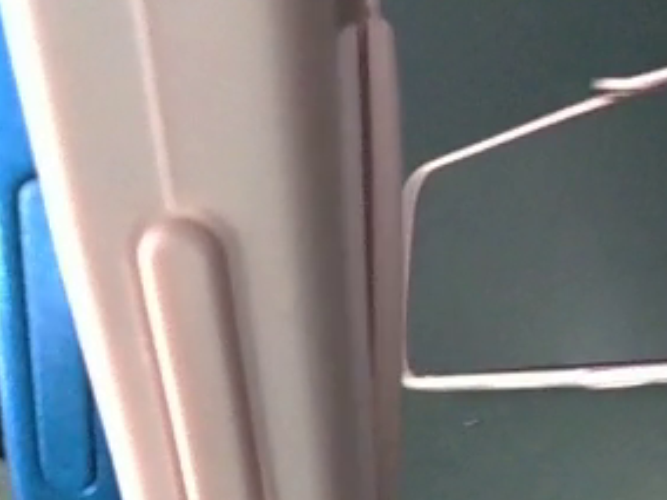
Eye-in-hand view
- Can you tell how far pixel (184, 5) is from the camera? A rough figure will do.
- 40 mm.
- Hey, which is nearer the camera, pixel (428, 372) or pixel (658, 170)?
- Pixel (658, 170).
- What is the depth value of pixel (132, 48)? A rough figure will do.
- 40 mm.
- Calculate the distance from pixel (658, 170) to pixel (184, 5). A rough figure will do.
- 206 mm.
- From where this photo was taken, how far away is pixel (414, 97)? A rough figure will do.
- 347 mm.
